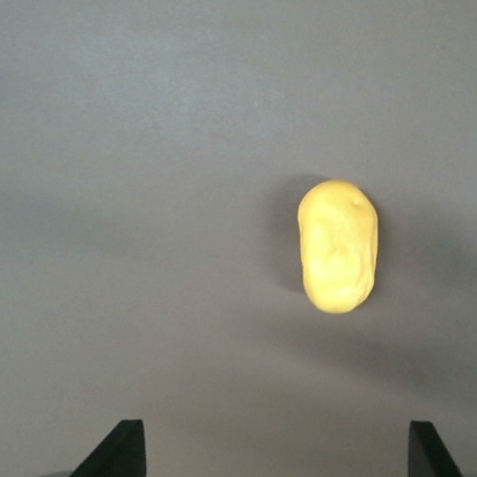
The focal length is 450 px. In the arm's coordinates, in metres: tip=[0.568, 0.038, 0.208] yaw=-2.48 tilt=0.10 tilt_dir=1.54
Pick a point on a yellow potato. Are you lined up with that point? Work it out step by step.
Yellow potato: pixel (337, 217)
Going straight down, the gripper lands at: (308, 319)
Gap right in the picture ≈ 0.023 m
Gap up in the picture ≈ 0.081 m
Picture right, in the arm's axes = (cos(yaw), sin(yaw)) = (cos(-2.48), sin(-2.48)) = (-0.789, -0.614)
Picture up, in the arm's axes = (-sin(yaw), cos(yaw)) = (0.614, -0.789)
Move = gap right * picture right + gap up * picture up = 0.023 * (-0.789, -0.614) + 0.081 * (0.614, -0.789) = (0.032, -0.078) m
New position = tip + move = (0.568, 0.038) + (0.032, -0.078) = (0.600, -0.040) m
Distance to move = sqrt(0.032^2 + (-0.078)^2) = 0.084 m
Lined up (within 0.02 m)? 0.084 >= 0.02, so no
